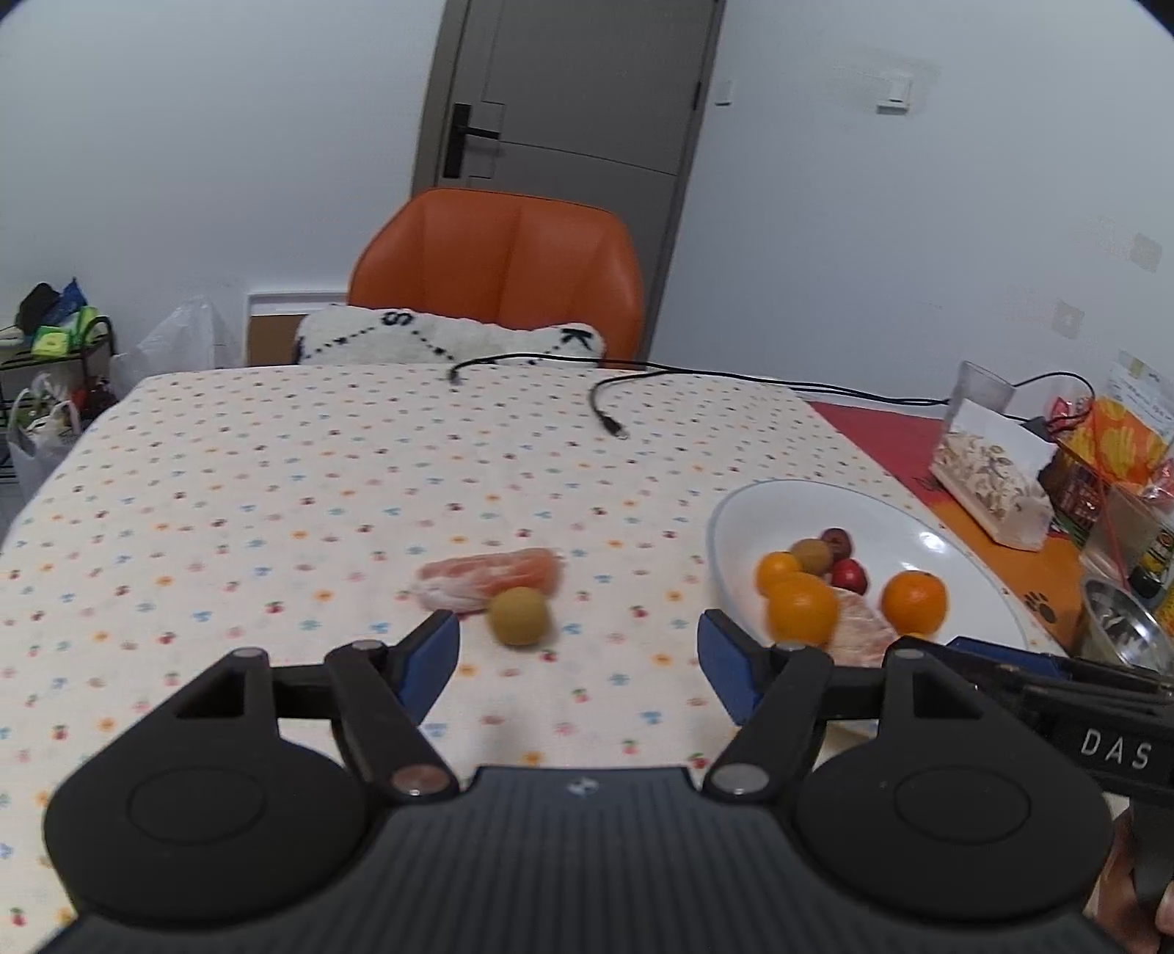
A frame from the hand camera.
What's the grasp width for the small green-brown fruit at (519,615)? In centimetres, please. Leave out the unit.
2.7
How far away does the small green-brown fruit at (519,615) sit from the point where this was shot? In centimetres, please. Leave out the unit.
22.4
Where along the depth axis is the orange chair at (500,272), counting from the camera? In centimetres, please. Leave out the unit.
85.5
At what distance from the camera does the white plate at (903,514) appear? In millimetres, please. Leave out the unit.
325
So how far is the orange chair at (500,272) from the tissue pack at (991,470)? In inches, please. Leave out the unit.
30.3
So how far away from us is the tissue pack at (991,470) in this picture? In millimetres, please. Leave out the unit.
423
